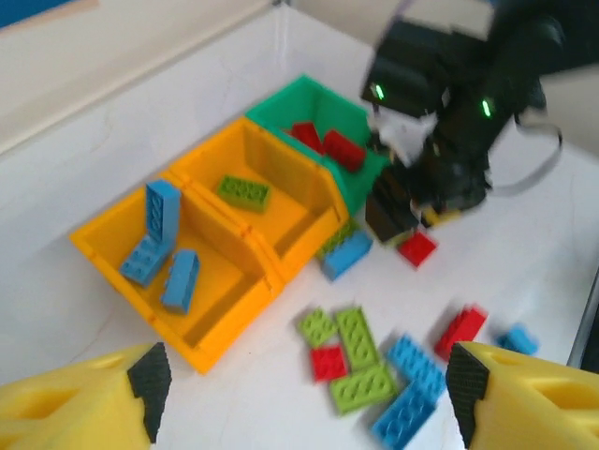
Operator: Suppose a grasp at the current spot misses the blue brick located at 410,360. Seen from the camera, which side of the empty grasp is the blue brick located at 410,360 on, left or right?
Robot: Right.
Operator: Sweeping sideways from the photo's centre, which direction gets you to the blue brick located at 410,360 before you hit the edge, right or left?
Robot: Right.
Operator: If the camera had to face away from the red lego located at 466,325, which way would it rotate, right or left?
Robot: Left.
